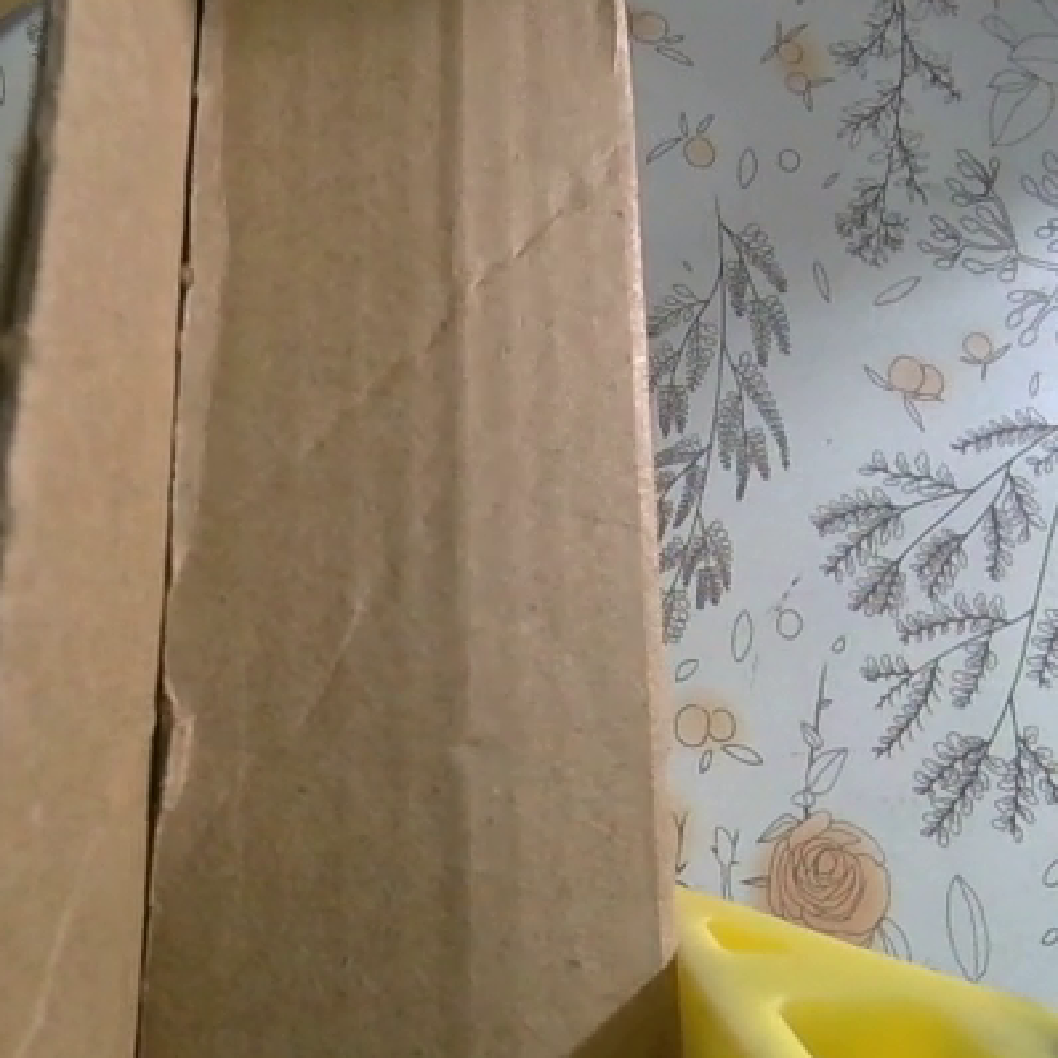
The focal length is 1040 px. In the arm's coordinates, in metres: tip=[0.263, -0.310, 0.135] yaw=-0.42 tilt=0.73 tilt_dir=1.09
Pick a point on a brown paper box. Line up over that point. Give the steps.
Brown paper box: pixel (317, 634)
Where the gripper would land: (395, 946)
Gap right in the image ≈ -0.007 m
Gap up in the image ≈ 0.022 m
Image right, in the arm's axes = (cos(yaw), sin(yaw)) = (cos(-0.42), sin(-0.42)) = (0.913, -0.408)
Image up, in the arm's axes = (-sin(yaw), cos(yaw)) = (0.408, 0.913)
Move = gap right × image right + gap up × image up = -0.007 × (0.913, -0.408) + 0.022 × (0.408, 0.913) = (0.003, 0.023) m
Goal = tip + move = (0.263, -0.310) + (0.003, 0.023) = (0.266, -0.287) m
Length of the move = √(0.003² + 0.023²) = 0.023 m
Lined up before moving (within 0.02 m)? 0.023 ≥ 0.02, so no
